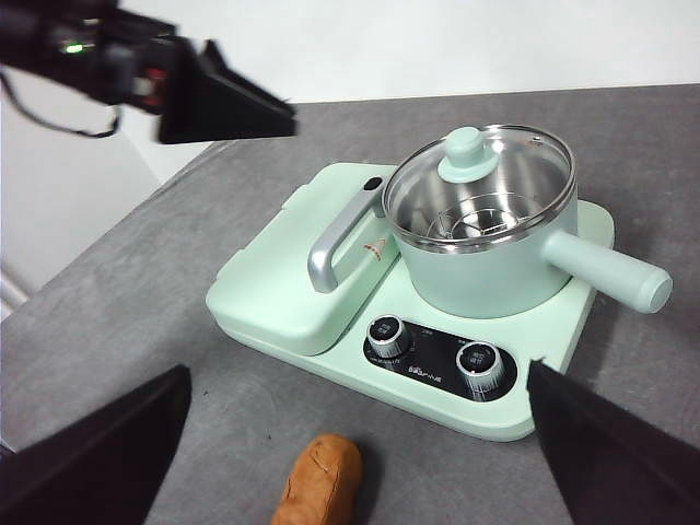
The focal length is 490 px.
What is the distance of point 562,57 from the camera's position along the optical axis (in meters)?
0.713

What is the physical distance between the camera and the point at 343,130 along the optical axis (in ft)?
2.922

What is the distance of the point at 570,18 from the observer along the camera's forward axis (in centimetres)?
67.2

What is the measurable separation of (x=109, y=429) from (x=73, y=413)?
599 mm

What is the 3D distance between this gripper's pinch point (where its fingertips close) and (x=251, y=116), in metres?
0.253

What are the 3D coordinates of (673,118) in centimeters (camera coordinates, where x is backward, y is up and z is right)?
(-60.7, 17.5, 38.5)

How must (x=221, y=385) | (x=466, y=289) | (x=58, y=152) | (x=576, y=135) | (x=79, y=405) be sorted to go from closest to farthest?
(x=466, y=289) → (x=221, y=385) → (x=79, y=405) → (x=576, y=135) → (x=58, y=152)

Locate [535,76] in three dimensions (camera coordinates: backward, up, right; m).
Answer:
(-0.752, 0.281, 0.268)

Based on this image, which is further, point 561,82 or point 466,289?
point 561,82

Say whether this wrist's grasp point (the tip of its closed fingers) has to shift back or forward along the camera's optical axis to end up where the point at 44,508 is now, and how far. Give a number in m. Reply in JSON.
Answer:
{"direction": "back", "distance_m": 0.050}

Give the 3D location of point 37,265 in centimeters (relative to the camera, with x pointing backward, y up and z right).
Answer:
(-144.4, -1.3, -93.6)

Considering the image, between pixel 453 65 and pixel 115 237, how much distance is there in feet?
2.148

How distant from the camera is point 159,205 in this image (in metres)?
0.920

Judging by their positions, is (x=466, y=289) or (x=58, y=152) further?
(x=58, y=152)

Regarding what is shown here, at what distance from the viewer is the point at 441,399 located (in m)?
0.381

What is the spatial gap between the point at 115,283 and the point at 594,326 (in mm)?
675

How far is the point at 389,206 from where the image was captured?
431 mm

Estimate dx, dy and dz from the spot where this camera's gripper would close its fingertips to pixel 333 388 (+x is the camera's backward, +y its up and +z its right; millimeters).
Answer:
(-365, -97, -27)

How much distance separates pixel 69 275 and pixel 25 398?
0.258 m

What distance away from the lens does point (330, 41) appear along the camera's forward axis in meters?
0.904

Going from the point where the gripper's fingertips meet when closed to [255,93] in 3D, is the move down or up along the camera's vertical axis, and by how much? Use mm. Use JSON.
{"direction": "up", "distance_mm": 141}

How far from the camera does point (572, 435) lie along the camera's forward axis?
10.0 centimetres

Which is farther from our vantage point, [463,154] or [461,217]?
[461,217]

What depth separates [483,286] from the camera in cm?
39.1

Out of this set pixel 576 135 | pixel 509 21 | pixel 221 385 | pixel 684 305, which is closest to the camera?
pixel 684 305

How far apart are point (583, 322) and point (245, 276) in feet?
1.074

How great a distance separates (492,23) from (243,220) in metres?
0.478
